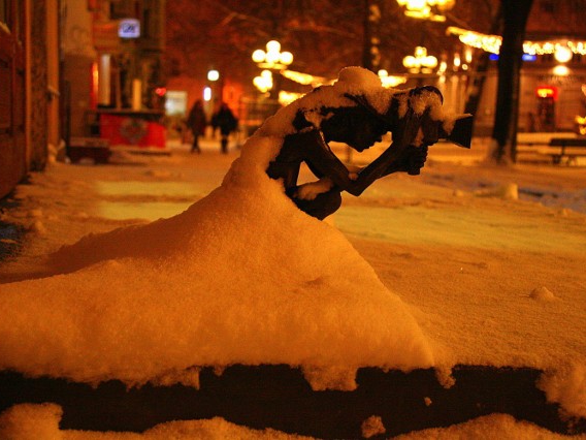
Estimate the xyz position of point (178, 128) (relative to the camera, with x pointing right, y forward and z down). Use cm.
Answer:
(-713, 4733, -571)

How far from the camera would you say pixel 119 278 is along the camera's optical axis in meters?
3.13

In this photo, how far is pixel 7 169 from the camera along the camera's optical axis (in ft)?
27.1

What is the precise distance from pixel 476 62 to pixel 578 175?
54.9 ft

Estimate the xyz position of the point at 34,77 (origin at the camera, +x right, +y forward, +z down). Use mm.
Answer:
(-3662, 10736, -2010)

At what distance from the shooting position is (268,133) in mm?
3704

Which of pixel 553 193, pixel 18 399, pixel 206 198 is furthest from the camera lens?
pixel 553 193

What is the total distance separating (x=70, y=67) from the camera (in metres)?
21.0

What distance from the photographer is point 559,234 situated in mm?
7326

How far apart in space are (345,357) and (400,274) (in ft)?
6.39

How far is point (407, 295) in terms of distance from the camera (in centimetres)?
420

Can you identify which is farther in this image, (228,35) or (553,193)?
(228,35)

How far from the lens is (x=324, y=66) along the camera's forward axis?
44.3 metres

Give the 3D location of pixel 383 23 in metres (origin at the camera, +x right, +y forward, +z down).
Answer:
(3.96, 33.10, -8.61)

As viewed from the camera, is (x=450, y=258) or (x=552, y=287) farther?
(x=450, y=258)

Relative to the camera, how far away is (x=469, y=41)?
23853mm

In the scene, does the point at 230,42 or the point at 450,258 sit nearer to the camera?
the point at 450,258

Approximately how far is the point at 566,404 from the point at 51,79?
14.1m

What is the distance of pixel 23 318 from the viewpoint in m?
2.82

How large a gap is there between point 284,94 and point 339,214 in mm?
27585

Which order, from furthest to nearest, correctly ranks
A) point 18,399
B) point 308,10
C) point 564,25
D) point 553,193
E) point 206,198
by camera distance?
1. point 564,25
2. point 308,10
3. point 553,193
4. point 206,198
5. point 18,399

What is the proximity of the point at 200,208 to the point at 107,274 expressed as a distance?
1.98 feet

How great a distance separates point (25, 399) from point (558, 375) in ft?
6.90
